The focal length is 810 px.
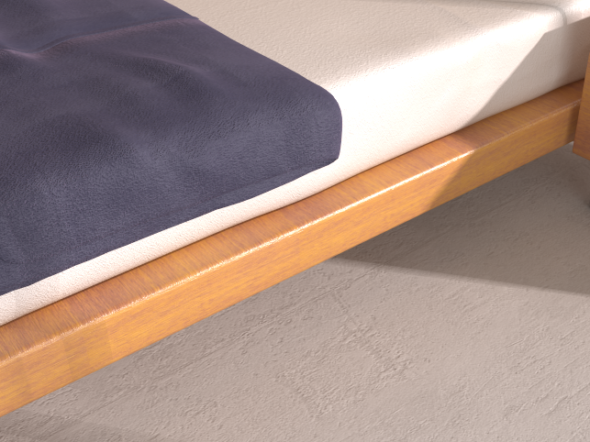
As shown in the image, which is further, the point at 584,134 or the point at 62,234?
the point at 584,134

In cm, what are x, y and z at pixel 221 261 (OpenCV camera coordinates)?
(-15, 8, 166)

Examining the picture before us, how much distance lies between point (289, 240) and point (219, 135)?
310 millimetres

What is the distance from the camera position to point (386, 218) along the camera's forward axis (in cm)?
192

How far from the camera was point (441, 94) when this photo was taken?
1932mm

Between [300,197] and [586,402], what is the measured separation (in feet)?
2.44

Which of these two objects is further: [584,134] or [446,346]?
[584,134]

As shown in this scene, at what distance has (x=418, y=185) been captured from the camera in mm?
1934

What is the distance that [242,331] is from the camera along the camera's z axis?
194 cm

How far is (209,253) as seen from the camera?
1681mm

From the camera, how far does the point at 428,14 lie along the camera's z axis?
6.75 feet

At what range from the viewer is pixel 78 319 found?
5.00ft

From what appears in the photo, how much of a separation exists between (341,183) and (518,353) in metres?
0.55

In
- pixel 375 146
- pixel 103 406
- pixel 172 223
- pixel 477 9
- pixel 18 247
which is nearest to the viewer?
pixel 18 247

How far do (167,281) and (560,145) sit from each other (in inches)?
47.6

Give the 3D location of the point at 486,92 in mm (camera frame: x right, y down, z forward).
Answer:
(481, -324, 2032)

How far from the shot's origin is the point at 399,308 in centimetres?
199

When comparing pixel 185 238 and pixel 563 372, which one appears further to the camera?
pixel 563 372

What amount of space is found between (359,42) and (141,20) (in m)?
0.55

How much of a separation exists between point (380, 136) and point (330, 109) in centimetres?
21

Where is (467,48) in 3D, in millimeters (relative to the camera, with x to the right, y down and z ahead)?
(411, -412, 1924)

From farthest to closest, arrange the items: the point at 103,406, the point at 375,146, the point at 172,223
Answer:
the point at 375,146 → the point at 103,406 → the point at 172,223

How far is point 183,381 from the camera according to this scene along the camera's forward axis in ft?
5.94
